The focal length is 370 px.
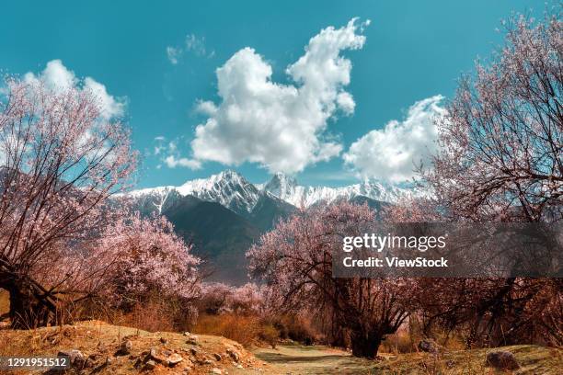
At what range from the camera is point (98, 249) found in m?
11.7

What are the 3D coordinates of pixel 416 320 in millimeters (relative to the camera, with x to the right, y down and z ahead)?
(5425, 5351, 14852)

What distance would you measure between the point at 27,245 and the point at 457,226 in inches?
424

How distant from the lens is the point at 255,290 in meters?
55.3

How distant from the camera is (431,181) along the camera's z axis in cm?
1020

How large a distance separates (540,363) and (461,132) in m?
5.97

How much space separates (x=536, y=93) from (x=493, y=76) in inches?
48.1

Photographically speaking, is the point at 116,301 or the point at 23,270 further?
the point at 116,301

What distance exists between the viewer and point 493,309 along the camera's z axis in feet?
30.4

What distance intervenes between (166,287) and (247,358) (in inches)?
493

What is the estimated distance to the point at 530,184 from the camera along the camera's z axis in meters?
8.38

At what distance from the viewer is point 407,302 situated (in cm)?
1191

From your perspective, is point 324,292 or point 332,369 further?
point 324,292

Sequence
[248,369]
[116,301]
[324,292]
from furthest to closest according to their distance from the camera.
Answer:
[324,292]
[116,301]
[248,369]

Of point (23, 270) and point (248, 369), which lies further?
point (23, 270)

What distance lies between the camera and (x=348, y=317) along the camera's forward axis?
1695 centimetres

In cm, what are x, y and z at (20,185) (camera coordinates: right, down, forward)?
(-608, -5, 860)

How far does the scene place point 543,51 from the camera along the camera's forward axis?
840 cm

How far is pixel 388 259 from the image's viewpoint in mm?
14438

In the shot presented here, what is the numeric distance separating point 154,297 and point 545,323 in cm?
1426

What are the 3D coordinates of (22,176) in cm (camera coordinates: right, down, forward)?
(-619, -27, 881)

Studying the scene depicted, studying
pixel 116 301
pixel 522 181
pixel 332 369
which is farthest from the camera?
pixel 116 301

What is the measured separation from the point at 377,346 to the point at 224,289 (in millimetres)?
40421
